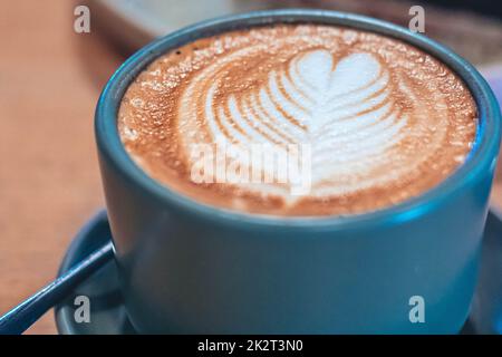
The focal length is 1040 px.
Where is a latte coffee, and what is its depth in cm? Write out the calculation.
Location: (299, 117)
Opposite edges: (118, 121), (476, 121)
Span in pixels = 476 - 118 = 358 px
Actual span ~ 8.5 cm
Depth = focal length * actual span / span in pixels = 1040 * 8.5 / 358 = 24.7 cm
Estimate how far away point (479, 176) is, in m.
0.23
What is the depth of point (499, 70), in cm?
32.7
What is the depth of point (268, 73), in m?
0.27
